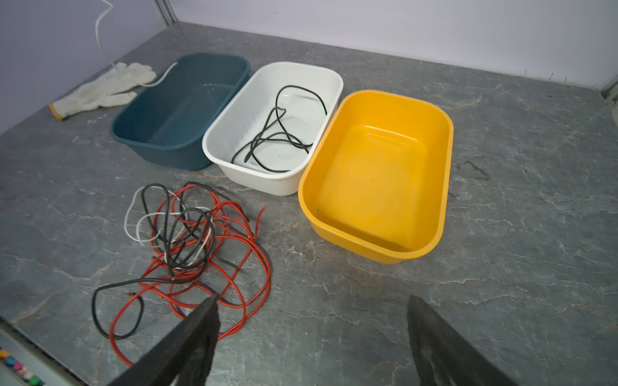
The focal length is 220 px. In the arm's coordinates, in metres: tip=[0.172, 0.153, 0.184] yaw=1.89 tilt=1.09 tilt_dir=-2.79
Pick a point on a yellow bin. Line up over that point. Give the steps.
Yellow bin: at (374, 188)
Spot straight below the gripper: (320, 334)
Offset right in the image ≈ 0.088 m
Offset up in the image ≈ 0.173 m
Image right, in the arm's axes = (cos(yaw), sin(yaw)) = (cos(1.89), sin(1.89)) = (-0.314, 0.949)
Image up, in the arm's axes = (-sin(yaw), cos(yaw)) = (-0.949, -0.314)
Move = offset right × image right + offset up × image up = 0.088 × (-0.314, 0.949) + 0.173 × (-0.949, -0.314) = (-0.192, 0.029) m
New position = tip + move = (0.172, 0.153) + (-0.192, 0.029) = (-0.020, 0.182) m
Distance to move = √((-0.192)² + 0.029²) = 0.194 m
Already lined up (within 0.02 m)? 0.194 ≥ 0.02, so no
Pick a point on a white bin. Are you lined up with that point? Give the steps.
White bin: at (239, 122)
Spot straight below the gripper: (320, 334)
Offset right in the image ≈ -0.129 m
Offset up in the image ≈ 0.287 m
Image right, in the arm's axes = (cos(yaw), sin(yaw)) = (cos(1.89), sin(1.89)) = (-0.314, 0.949)
Image up, in the arm's axes = (-sin(yaw), cos(yaw)) = (-0.949, -0.314)
Move = offset right × image right + offset up × image up = -0.129 × (-0.314, 0.949) + 0.287 × (-0.949, -0.314) = (-0.232, -0.213) m
New position = tip + move = (0.172, 0.153) + (-0.232, -0.213) = (-0.060, -0.060) m
Distance to move = √((-0.232)² + (-0.213)²) = 0.315 m
Lined up (within 0.02 m)? 0.315 ≥ 0.02, so no
